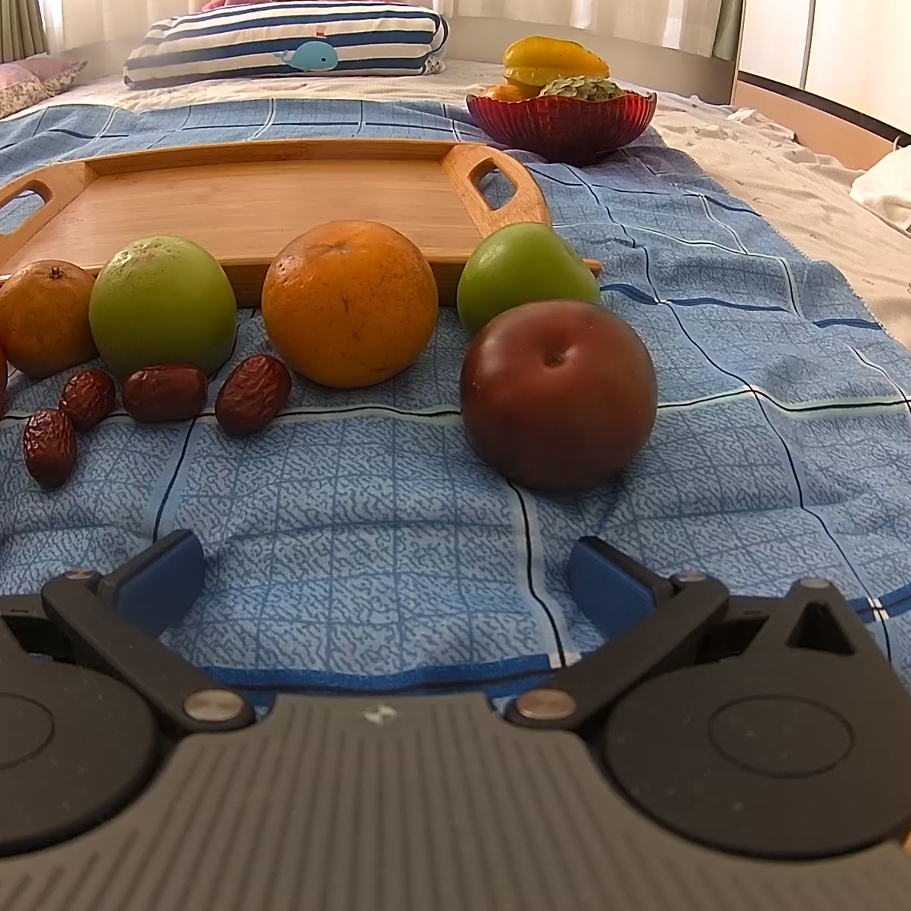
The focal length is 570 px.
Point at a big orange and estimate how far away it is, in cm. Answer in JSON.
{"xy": [349, 292], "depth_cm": 18.9}
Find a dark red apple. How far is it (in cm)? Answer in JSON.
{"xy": [556, 378], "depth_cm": 15.8}
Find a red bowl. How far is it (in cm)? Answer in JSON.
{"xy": [569, 130], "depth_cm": 50.4}
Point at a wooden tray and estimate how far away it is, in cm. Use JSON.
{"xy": [238, 199], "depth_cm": 36.5}
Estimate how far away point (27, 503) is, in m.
0.159
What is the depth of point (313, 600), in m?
0.135
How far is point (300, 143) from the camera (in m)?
0.436
